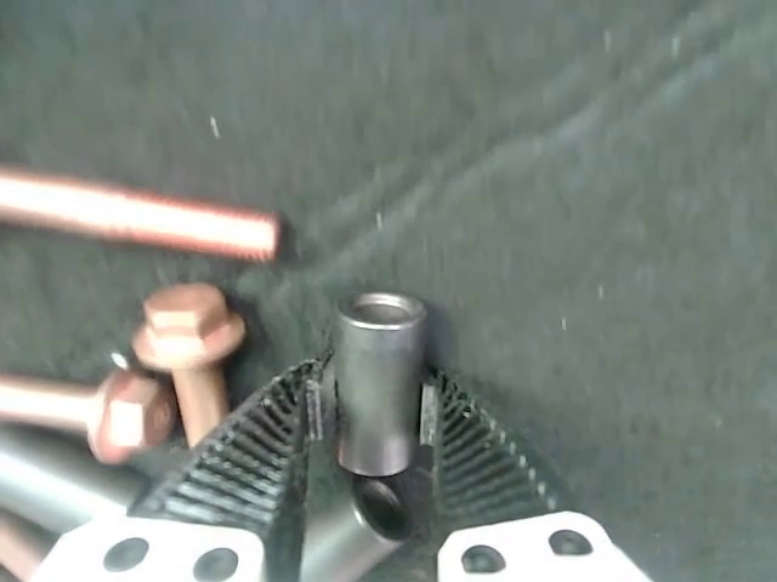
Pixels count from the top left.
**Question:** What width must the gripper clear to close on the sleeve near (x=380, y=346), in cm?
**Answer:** 1.9 centimeters.

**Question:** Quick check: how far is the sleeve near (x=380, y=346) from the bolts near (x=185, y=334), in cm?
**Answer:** 5.3 centimeters.

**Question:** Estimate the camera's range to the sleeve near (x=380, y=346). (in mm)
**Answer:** 118 millimeters.

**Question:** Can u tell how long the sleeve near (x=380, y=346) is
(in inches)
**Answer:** 1.7 inches.

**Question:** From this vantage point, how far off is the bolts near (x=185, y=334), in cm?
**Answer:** 13.9 centimeters.

